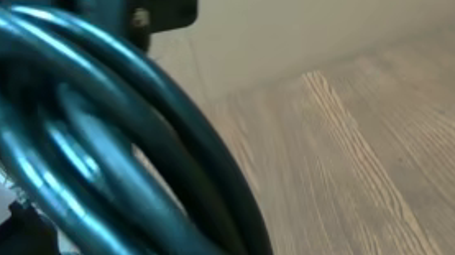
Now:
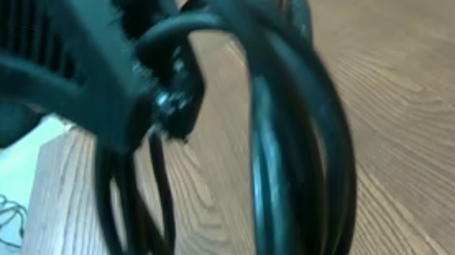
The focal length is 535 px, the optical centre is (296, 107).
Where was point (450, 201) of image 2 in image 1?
out of view
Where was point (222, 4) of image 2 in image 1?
moved
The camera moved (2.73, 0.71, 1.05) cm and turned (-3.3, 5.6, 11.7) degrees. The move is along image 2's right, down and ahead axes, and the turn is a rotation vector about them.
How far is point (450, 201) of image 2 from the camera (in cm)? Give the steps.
Match in image 1: out of view, so can't triangulate
Depth by eye ≈ 47.7 cm
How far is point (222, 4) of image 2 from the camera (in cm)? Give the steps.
Match in image 1: it moved, so can't triangulate
Depth by eye ≈ 9.2 cm
